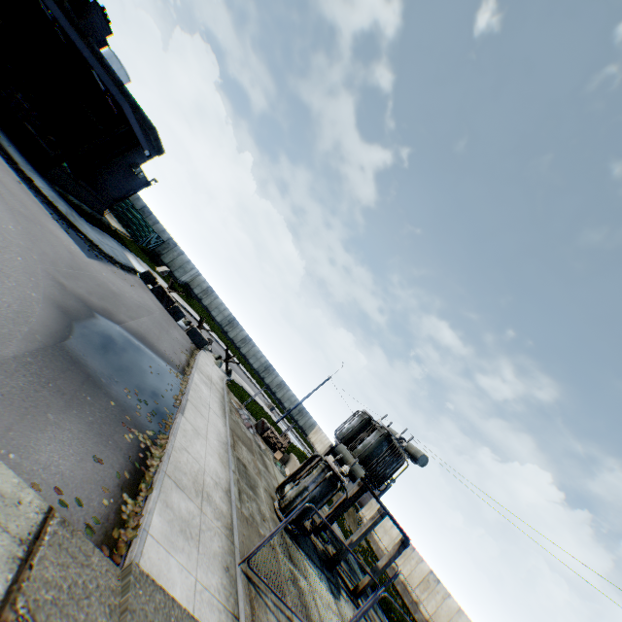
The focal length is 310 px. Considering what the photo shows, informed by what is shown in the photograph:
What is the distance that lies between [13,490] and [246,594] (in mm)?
5504

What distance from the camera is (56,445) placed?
5.38 m

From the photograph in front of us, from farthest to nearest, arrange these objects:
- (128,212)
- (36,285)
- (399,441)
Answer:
(128,212) > (399,441) > (36,285)

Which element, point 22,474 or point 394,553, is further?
point 394,553

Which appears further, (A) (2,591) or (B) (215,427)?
(B) (215,427)

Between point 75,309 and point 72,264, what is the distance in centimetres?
369

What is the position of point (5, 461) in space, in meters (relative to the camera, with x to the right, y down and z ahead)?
(-4.30, 2.11, 4.38)

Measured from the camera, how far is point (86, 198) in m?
21.9

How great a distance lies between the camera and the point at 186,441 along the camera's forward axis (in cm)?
970

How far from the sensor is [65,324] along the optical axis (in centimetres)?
854

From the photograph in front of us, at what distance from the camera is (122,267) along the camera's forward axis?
20.1 metres

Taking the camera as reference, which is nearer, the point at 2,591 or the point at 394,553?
the point at 2,591

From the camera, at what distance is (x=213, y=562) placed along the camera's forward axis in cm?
667

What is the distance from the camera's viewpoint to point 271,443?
21641mm

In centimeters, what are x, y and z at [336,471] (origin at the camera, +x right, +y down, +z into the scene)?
(107, 670, 1295)

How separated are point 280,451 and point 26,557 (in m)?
18.4

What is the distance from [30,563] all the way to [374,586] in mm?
23859

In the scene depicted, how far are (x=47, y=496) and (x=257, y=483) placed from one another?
9899mm

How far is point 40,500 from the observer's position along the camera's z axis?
4.40 meters

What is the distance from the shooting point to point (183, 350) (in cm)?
1919

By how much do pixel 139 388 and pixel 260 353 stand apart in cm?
4824

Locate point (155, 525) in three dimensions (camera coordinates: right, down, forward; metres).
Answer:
(-2.93, 4.05, 5.88)

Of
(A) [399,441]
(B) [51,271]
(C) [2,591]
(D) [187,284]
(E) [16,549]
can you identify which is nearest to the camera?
(C) [2,591]
